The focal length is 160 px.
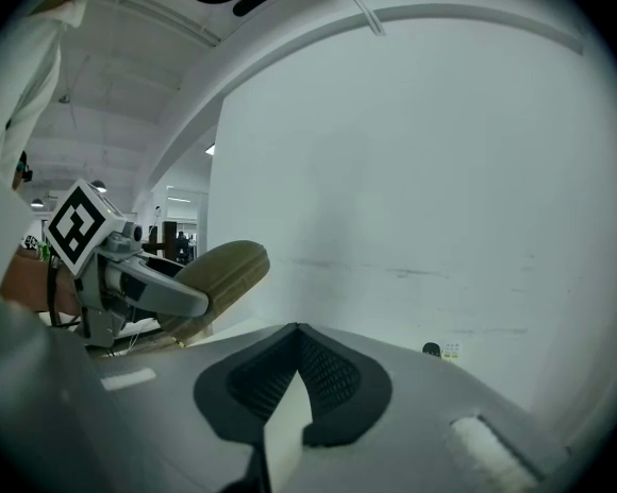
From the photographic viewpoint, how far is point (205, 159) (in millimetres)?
3570

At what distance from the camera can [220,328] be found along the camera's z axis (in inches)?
31.33

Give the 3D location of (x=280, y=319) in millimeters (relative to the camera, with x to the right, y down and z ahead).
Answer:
(-105, 278, 573)

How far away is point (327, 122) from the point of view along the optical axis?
1.509 feet

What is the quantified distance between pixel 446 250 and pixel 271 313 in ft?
1.984

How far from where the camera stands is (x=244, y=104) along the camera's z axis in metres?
0.674

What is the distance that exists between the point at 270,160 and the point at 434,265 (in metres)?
0.639

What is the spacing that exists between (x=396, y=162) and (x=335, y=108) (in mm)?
282

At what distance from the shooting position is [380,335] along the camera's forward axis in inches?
15.81

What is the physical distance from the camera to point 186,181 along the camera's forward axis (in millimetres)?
3441

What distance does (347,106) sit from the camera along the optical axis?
1.390 feet

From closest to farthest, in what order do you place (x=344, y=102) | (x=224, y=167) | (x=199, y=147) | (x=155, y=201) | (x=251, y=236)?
(x=344, y=102), (x=251, y=236), (x=224, y=167), (x=155, y=201), (x=199, y=147)

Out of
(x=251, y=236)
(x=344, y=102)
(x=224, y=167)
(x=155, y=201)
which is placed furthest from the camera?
(x=155, y=201)

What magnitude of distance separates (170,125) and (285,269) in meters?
2.448

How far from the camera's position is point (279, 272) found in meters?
0.569

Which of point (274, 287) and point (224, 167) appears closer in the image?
point (274, 287)

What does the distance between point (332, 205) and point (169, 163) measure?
2.527 metres

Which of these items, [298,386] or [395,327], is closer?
[298,386]

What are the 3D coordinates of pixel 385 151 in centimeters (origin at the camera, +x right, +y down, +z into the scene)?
(21.3, -26.0, 38.5)

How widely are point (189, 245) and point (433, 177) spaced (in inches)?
203.55

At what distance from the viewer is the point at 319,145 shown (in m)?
0.477

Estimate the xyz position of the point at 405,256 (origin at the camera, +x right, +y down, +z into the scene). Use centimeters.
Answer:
(24.6, 2.5, 37.6)

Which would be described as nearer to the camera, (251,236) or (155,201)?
(251,236)
